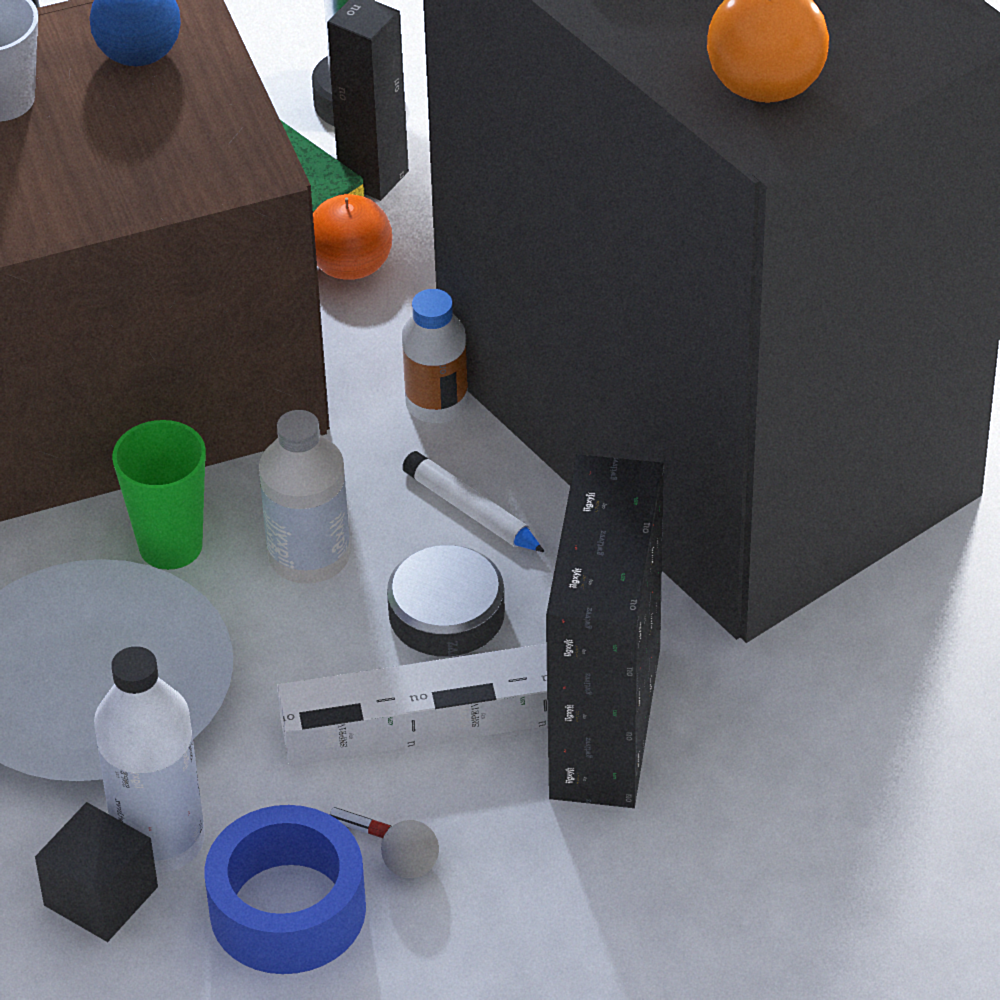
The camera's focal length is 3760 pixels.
The camera is separated from the plate at pixel (77, 650) by 2.73m.
The marker at pixel (470, 501) appears at a camera distance of 2.80m.
Relative to the camera, the bottle at pixel (434, 359) sits at a depth of 2.83m.
The Euclidean distance from the battery at pixel (360, 822) to the bottle at pixel (434, 359) measures 0.40m.
